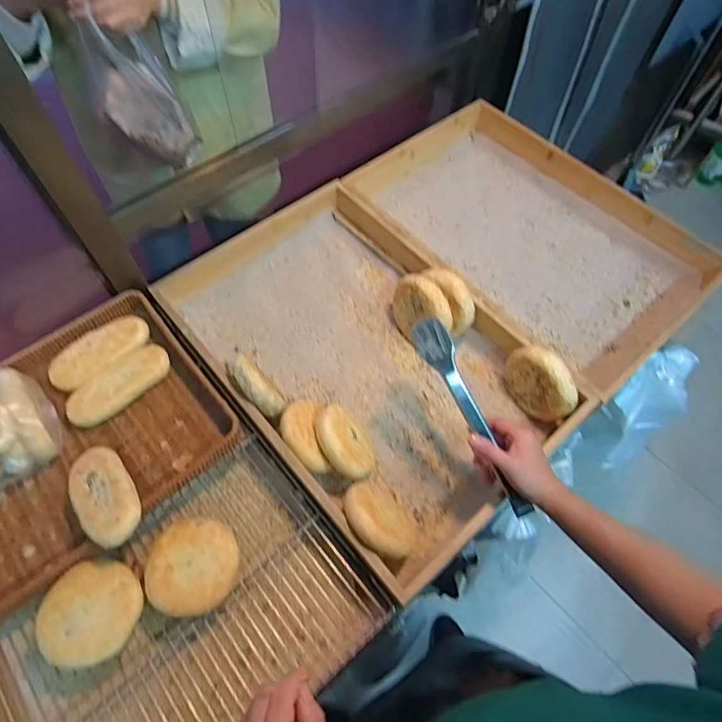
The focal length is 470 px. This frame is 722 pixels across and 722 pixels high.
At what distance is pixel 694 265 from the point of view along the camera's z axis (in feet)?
2.79

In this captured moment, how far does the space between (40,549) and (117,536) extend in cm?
14.8

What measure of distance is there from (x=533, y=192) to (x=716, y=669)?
2.945 ft

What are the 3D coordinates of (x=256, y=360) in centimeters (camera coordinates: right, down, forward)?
(-17.8, -0.2, 80.7)

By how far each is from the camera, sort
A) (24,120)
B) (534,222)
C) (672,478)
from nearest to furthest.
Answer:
(24,120) → (534,222) → (672,478)

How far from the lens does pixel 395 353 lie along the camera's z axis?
81.5 cm

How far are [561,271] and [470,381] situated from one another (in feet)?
1.07

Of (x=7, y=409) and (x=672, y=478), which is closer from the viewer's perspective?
(x=7, y=409)

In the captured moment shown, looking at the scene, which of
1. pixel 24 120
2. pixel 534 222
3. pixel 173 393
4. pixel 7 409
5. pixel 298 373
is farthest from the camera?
pixel 534 222

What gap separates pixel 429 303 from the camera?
73.7 centimetres

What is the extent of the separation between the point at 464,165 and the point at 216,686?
1036mm

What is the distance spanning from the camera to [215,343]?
0.82 m

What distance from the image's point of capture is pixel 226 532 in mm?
606

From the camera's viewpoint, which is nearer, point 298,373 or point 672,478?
point 298,373

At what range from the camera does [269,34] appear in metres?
0.91

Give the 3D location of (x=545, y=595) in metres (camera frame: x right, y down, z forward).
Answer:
(0.538, 0.679, 1.381)

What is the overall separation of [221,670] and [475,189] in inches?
37.86

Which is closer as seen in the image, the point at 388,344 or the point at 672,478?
the point at 388,344

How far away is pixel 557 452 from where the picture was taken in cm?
78.5

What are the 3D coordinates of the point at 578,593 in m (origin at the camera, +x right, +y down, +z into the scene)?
(0.620, 0.660, 1.354)

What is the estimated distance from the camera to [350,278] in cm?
89.0

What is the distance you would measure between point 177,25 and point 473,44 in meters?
0.63

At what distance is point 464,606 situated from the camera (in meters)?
1.39
